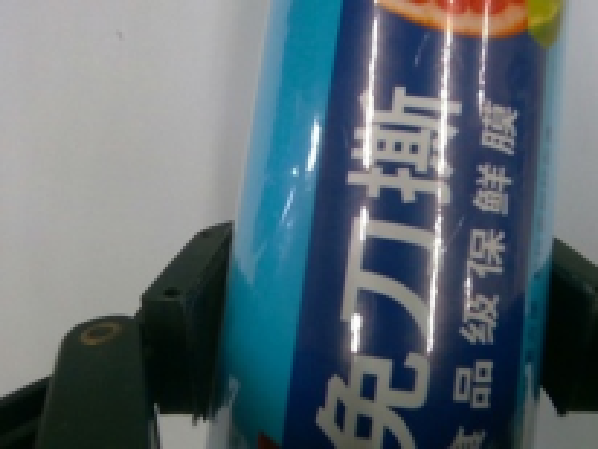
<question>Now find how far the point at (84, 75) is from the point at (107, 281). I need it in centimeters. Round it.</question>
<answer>About 6 centimeters.</answer>
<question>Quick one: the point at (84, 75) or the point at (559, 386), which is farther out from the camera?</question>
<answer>The point at (84, 75).</answer>
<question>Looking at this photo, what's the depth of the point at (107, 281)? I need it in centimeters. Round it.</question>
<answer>About 12 centimeters.</answer>
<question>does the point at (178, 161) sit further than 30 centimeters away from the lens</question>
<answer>Nope.</answer>
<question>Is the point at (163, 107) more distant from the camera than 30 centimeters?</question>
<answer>Nope.</answer>
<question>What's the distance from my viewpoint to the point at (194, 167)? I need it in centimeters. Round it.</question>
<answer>About 12 centimeters.</answer>
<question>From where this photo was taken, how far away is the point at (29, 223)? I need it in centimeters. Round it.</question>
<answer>About 13 centimeters.</answer>
